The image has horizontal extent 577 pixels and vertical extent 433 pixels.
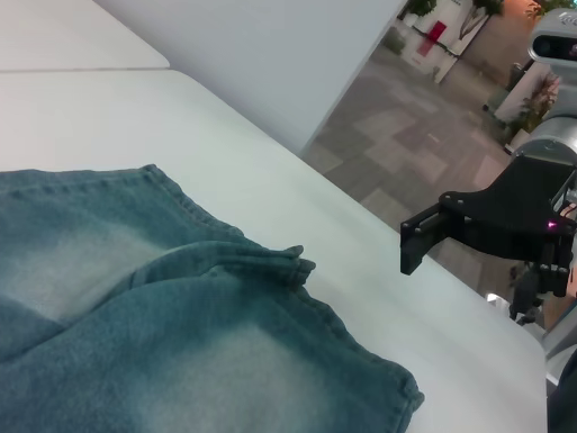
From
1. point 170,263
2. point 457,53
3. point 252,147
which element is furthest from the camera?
point 457,53

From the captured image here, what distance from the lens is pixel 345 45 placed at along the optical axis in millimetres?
855

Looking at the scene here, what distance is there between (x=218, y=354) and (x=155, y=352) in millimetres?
52

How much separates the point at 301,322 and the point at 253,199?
7.43 inches

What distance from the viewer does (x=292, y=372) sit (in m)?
0.480

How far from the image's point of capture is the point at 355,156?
3.647m

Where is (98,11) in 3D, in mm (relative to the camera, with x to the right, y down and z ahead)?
(-254, -274, 920)

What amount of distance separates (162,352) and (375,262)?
1.208 ft

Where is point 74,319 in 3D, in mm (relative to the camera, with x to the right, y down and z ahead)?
(-125, 61, 398)

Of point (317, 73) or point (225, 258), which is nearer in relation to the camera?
point (225, 258)

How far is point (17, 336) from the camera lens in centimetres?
36.1

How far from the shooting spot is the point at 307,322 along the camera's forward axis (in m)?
0.547

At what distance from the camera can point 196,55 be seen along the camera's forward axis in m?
0.921

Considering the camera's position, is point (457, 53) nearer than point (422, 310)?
No

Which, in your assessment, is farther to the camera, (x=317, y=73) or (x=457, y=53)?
(x=457, y=53)

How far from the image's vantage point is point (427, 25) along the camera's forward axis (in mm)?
6435

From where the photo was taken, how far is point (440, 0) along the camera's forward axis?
20.767ft

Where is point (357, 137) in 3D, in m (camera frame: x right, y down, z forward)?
(0.396, -0.456, 3.992)

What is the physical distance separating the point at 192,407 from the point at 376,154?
3.589m

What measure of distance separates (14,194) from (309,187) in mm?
419

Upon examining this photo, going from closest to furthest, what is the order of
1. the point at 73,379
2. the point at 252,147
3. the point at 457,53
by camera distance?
the point at 73,379
the point at 252,147
the point at 457,53

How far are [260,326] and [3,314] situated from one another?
0.629 ft

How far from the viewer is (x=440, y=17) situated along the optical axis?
20.891 ft
